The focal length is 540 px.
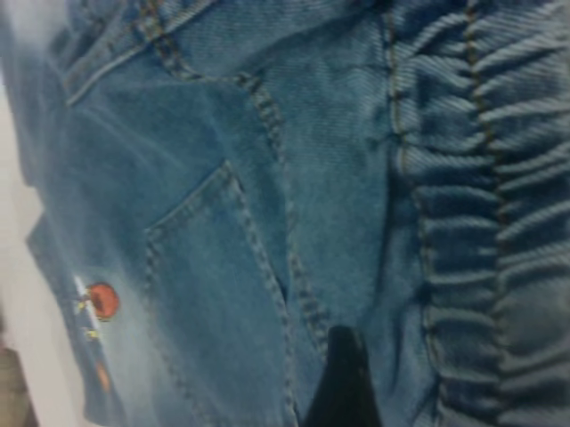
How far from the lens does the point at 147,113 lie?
245 mm

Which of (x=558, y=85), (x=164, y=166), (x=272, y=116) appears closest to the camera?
(x=558, y=85)

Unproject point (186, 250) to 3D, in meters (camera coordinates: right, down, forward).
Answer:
(-0.045, 0.015, 0.261)

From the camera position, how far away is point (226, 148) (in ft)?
0.698

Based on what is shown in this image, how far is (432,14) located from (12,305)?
0.787m

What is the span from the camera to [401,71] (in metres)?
0.141

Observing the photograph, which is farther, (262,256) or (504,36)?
(262,256)

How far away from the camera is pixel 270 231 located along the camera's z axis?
0.203 m

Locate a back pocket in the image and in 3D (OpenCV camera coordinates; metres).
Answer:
(223, 302), at (-0.025, 0.037, 0.243)

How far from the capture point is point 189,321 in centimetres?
27.4

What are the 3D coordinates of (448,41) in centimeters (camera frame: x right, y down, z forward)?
(4.1, -4.3, 13.3)

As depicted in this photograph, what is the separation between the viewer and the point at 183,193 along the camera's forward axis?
25.2 centimetres

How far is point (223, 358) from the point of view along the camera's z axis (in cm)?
25.4

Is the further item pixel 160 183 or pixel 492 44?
pixel 160 183

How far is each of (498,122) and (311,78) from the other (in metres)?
0.060

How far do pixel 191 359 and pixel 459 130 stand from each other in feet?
0.640

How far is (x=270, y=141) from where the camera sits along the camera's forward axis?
0.632ft
